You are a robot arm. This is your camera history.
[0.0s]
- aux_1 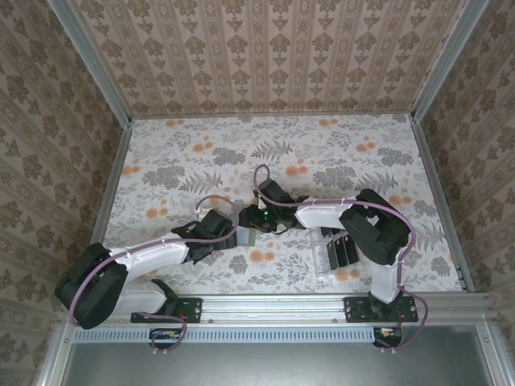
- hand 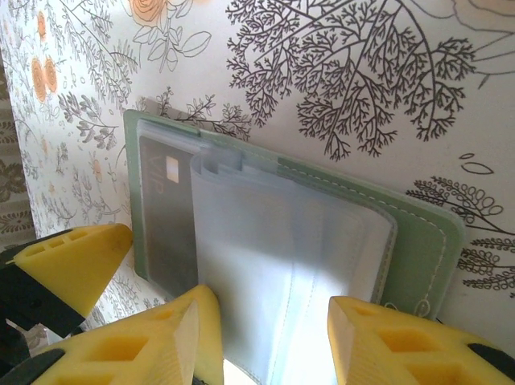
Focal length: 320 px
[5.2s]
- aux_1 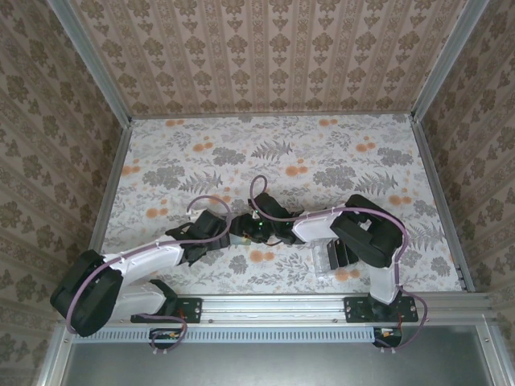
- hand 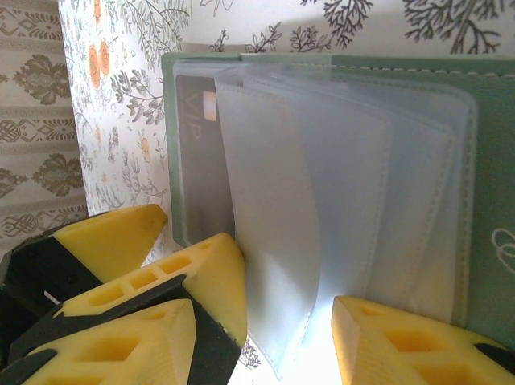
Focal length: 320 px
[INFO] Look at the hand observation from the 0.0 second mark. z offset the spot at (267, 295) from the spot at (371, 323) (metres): 0.039
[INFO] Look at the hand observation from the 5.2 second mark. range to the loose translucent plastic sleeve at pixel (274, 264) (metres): 0.115
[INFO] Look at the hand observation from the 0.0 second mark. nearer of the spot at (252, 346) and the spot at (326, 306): spot at (326, 306)
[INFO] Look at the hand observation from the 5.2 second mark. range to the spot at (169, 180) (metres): 0.187
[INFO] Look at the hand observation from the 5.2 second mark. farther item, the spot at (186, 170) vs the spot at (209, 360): spot at (186, 170)
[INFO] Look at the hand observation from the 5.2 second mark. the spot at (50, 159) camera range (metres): 0.478
